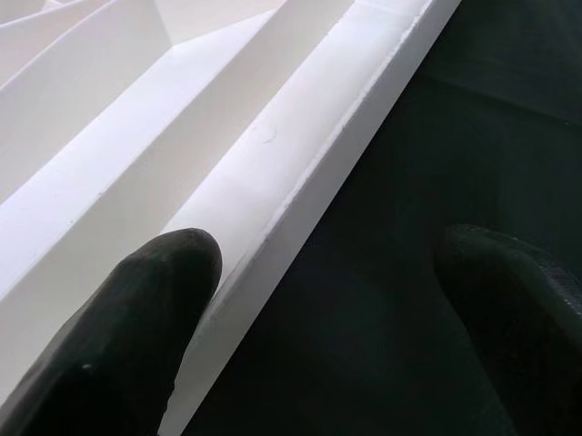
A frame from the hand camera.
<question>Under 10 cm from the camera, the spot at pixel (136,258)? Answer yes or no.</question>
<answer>yes</answer>
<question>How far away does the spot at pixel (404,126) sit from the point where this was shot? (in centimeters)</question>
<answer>around 17.6 cm</answer>
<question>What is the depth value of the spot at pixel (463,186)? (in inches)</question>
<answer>around 6.0 in</answer>
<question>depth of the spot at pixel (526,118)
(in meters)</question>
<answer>around 0.170 m</answer>
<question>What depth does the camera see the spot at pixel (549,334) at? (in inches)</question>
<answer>around 2.4 in</answer>
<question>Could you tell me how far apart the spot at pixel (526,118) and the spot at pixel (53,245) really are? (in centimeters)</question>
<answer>around 20.2 cm</answer>
